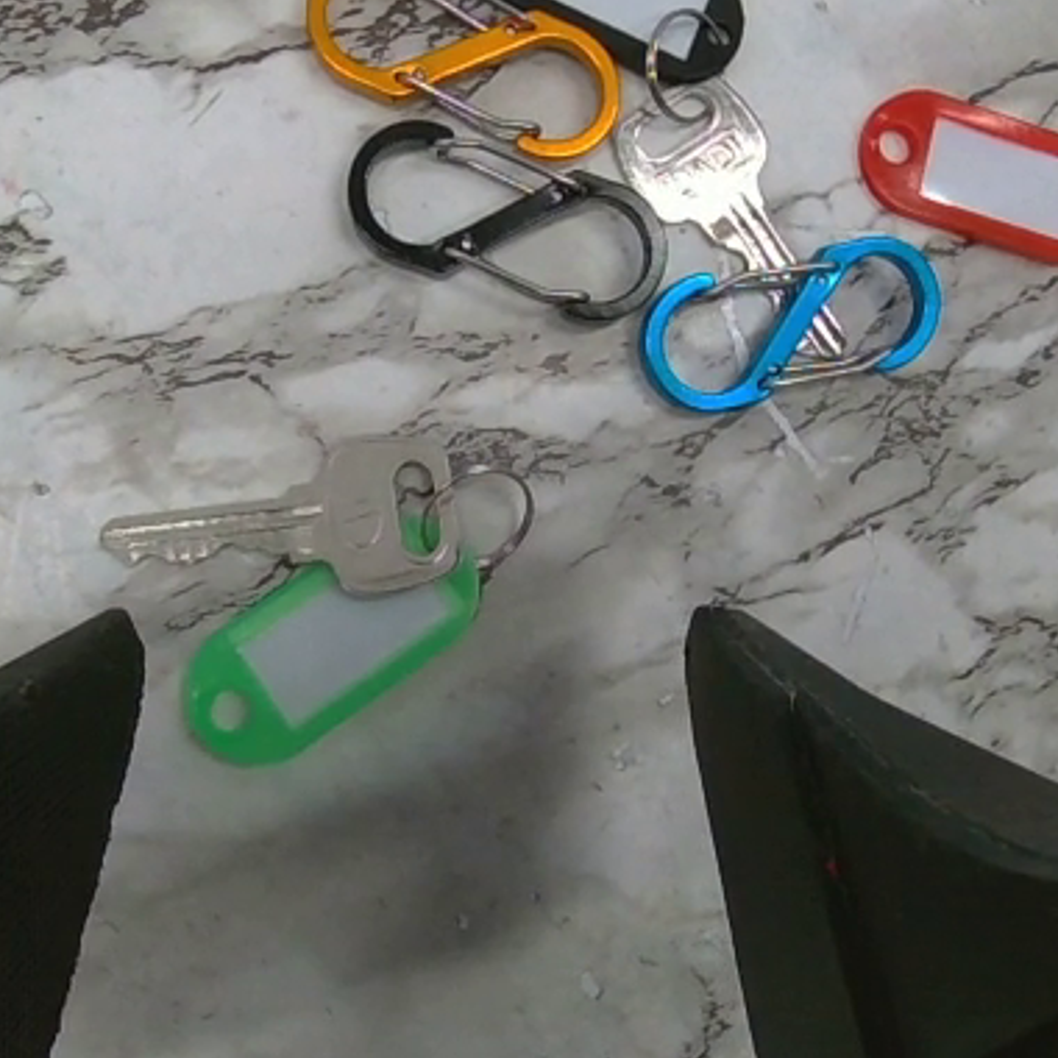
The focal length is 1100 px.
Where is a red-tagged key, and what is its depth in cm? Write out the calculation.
Pixel: (973, 171)
Endpoints: (969, 237), (1008, 118)
Size in the image = sqrt((1008 - 969)**2 + (237 - 118)**2) = 125 px
Actual size ~ 2.2 cm
Depth = focal length * actual size / size in the image = 1100 * 2.2 / 125 = 19.4 cm
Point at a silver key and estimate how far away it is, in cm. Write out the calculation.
Pixel: (335, 519)
Endpoints: (124, 557), (448, 503)
Size in the image = sqrt((448 - 124)**2 + (557 - 503)**2) = 328 px
Actual size ~ 4.9 cm
Depth = focal length * actual size / size in the image = 1100 * 4.9 / 328 = 16.4 cm
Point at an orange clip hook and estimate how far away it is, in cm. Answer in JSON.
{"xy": [527, 32], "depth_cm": 17.2}
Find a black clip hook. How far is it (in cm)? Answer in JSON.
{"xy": [572, 190], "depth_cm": 17.1}
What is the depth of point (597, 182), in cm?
17.0
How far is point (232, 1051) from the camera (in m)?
0.163
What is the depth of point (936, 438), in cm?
18.7
